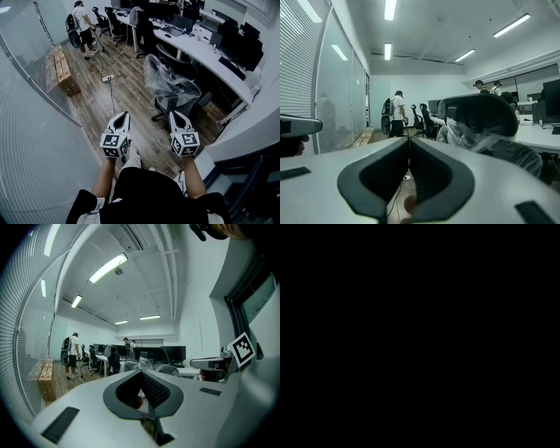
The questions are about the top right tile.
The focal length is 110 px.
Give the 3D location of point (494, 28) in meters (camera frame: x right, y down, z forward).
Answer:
(2.682, -2.699, 2.853)

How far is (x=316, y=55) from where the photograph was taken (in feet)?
2.597

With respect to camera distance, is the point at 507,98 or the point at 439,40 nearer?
the point at 507,98

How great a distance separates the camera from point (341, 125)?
5.187 feet

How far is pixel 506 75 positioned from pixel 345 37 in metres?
5.500

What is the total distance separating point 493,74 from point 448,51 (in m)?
2.292

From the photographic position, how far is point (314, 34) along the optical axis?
2.210ft

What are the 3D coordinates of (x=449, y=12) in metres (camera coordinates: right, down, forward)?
(0.871, -2.650, 2.271)

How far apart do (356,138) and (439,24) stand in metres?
3.946

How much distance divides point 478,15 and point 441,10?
3.759 ft

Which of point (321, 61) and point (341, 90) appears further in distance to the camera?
point (341, 90)

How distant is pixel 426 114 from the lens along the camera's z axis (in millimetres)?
2813

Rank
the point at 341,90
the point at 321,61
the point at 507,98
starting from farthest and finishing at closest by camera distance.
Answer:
1. the point at 507,98
2. the point at 341,90
3. the point at 321,61

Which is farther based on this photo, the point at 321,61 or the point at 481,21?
the point at 481,21

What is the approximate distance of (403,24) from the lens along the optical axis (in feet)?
9.020

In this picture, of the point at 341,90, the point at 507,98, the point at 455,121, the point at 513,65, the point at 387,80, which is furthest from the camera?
the point at 387,80

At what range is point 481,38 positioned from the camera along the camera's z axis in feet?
11.603

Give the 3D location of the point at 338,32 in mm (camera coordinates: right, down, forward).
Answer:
(-1232, -1123, 1156)

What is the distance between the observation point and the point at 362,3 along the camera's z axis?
1718 millimetres

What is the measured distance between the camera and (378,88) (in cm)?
466.2

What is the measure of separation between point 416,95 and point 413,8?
12.350 feet

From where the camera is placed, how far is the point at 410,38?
3.586 metres

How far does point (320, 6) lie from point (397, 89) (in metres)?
4.515
